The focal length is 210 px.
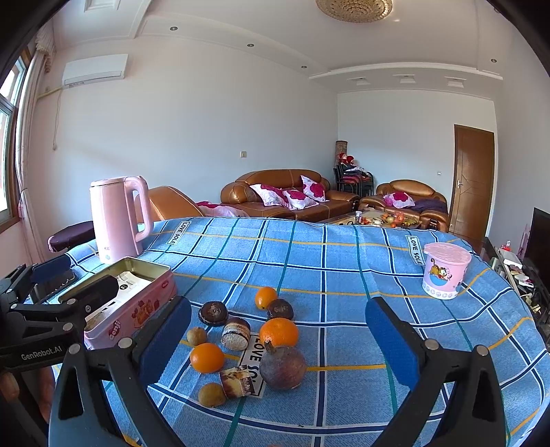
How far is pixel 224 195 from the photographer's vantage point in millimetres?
2624

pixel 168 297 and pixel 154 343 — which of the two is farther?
pixel 168 297

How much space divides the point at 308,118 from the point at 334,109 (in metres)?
1.02

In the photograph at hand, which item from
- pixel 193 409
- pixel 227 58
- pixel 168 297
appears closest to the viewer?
pixel 193 409

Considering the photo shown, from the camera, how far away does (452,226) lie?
298.7 centimetres

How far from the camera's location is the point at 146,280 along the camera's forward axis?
14.31 inches

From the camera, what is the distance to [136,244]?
0.47 m

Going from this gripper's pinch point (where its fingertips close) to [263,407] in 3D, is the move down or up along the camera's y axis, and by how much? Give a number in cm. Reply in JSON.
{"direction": "down", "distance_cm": 13.0}

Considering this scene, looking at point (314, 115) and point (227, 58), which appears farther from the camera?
point (314, 115)

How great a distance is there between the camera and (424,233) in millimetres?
463

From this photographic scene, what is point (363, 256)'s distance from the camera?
440 millimetres

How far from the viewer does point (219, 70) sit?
214.4 cm

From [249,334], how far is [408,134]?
14.573 ft

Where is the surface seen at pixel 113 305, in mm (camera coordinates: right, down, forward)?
(-291, 122, 277)

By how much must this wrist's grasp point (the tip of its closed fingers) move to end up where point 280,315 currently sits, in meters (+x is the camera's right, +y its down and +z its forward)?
(0.003, 0.071, 0.146)

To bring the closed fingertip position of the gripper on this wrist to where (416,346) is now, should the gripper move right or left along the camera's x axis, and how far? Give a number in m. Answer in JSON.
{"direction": "right", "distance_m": 0.053}

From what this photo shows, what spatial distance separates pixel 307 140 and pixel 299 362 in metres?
3.97

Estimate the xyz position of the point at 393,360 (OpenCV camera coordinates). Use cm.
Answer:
(5.0, 5.3, 6.9)

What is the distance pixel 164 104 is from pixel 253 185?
1558 mm

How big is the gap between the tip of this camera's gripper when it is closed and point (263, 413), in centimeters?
13.5

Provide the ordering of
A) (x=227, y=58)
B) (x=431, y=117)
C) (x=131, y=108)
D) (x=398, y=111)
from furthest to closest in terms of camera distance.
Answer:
1. (x=398, y=111)
2. (x=431, y=117)
3. (x=227, y=58)
4. (x=131, y=108)

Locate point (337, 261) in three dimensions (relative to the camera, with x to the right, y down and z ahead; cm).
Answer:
(12.8, 5.4, 43.8)

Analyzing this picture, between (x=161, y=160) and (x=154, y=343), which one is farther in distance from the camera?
(x=161, y=160)

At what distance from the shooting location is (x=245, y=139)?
276.1 cm

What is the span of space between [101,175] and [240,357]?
2419 mm

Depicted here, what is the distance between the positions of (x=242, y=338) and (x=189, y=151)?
256.1 cm

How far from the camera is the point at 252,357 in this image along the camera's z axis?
0.728ft
